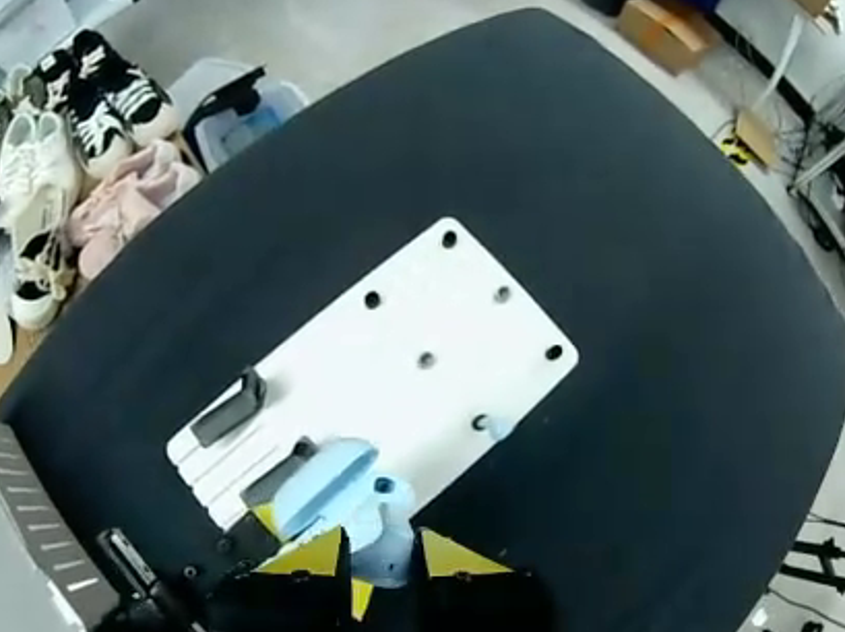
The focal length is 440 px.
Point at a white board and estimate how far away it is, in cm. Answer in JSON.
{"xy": [436, 343], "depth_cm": 32.4}
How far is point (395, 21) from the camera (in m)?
1.375
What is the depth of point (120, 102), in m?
0.590
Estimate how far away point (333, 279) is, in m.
0.343
